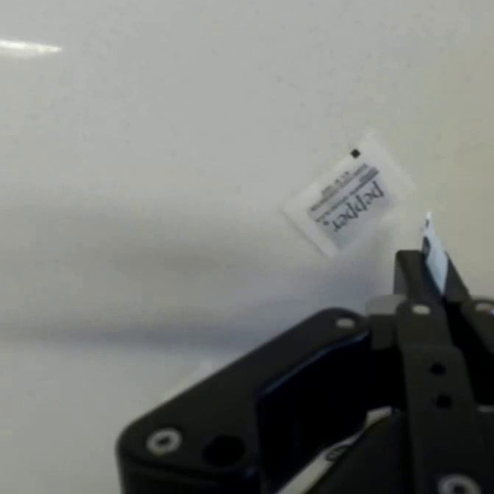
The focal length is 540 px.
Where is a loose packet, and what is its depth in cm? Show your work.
Location: (350, 200)
Edges: (303, 237), (395, 161)
Apparent size = sqrt((395 - 303)^2 + (237 - 161)^2) = 119 px
Actual size: about 4.1 cm
Depth = focal length * actual size / apparent size = 540 * 4.1 / 119 = 18.6 cm
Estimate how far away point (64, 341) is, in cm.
19.3
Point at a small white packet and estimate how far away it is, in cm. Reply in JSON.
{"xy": [435, 255], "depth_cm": 16.0}
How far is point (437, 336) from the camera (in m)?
0.115
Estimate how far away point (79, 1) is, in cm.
15.1
